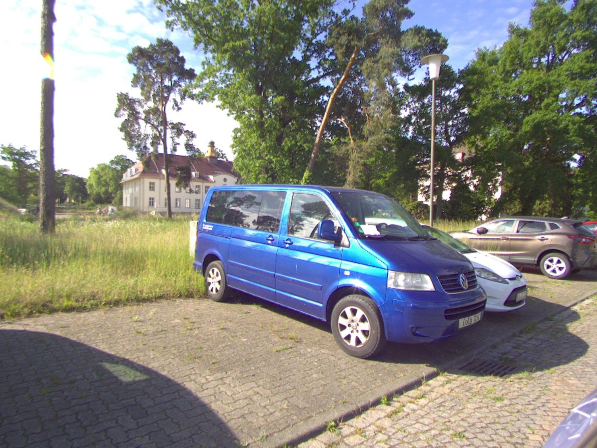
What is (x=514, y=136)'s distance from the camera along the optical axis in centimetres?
5149

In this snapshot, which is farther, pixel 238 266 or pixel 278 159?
pixel 278 159

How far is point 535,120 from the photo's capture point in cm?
4498

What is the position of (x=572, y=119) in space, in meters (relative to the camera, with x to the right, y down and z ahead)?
(27.89, -10.29, 42.48)

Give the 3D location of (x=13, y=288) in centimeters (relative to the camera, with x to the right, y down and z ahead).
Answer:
(-433, 94, 570)

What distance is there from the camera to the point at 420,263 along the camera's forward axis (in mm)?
4257

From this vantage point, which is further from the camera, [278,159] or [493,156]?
[493,156]

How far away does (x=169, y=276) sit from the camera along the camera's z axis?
23.9 ft

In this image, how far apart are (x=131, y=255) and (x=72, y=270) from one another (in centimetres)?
179

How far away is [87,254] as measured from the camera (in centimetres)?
731

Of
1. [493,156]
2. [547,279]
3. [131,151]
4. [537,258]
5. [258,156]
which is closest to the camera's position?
[547,279]

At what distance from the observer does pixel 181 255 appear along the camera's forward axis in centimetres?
790

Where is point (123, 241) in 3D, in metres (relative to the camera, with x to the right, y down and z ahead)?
(-3.94, 0.38, 8.61)

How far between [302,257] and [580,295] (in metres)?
6.69

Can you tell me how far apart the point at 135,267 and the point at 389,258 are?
5.80 m

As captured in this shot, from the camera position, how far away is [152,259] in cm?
786

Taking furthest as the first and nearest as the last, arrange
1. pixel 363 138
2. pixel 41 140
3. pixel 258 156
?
1. pixel 258 156
2. pixel 363 138
3. pixel 41 140

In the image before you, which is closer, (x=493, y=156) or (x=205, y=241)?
(x=205, y=241)

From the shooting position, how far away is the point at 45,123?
12945 mm

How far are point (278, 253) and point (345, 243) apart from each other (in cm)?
119

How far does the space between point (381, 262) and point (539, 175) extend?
48129 mm

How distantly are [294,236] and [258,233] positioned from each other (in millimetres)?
765

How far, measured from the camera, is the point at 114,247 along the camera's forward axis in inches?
326
